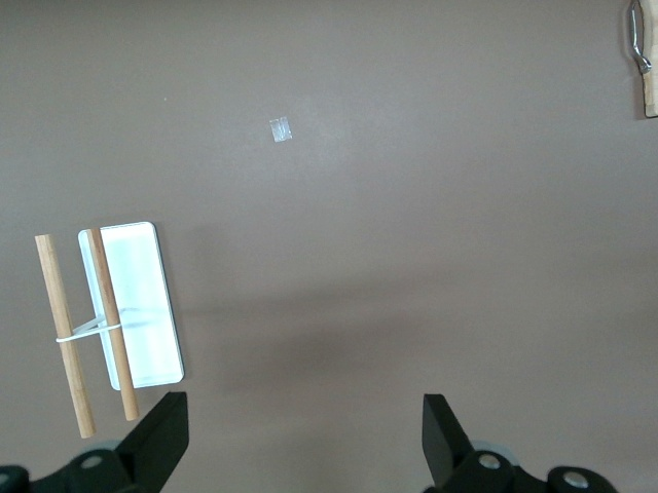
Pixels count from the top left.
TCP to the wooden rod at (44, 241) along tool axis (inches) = 10.7
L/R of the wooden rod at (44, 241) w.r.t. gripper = left
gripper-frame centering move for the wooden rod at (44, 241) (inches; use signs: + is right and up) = (-12.0, 1.9)
